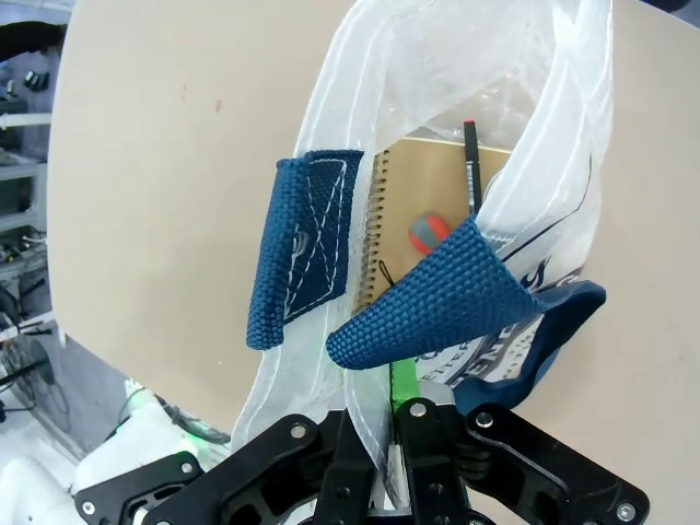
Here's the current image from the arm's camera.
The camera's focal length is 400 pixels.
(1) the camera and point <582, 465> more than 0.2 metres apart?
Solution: no
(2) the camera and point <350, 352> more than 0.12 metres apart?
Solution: no
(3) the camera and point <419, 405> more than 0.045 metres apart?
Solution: yes
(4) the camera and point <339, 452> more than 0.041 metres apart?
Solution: yes
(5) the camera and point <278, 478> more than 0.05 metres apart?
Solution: yes
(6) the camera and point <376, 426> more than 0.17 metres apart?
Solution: no
